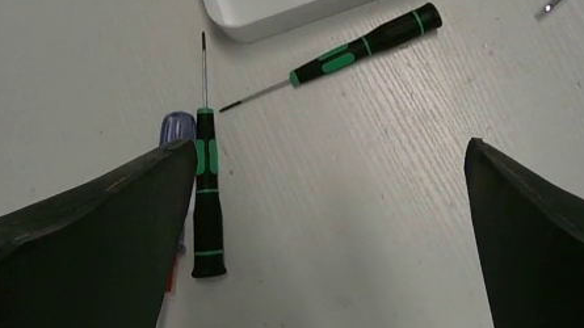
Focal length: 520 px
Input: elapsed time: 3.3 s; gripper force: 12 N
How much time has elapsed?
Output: The elapsed time is 3.3 s.
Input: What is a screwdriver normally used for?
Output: It is used for tightening or loosening screws.
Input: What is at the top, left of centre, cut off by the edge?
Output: Part of a white tray or container
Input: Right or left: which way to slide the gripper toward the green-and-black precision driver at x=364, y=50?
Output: Pretty sure it's right.
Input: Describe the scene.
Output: Two black-and-green precision screwdrivers lie on a pale, wood-grain surface, with part of a white container at the top. A tool with a bluish-purple handle is partly hidden on the left, and a small metallic tip shows at the top right. Dark gripper fingers reach in from both sides.
